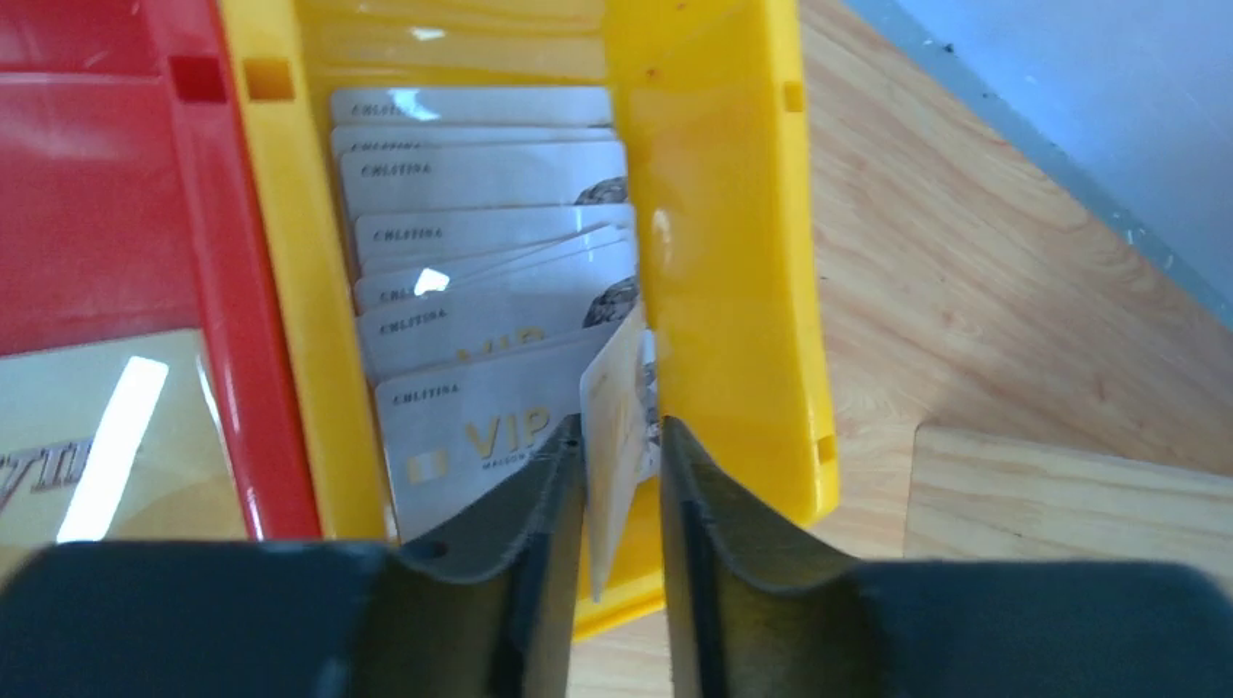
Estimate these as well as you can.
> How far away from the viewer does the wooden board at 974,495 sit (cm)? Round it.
27 cm
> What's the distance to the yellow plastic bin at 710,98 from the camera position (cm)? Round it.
17 cm
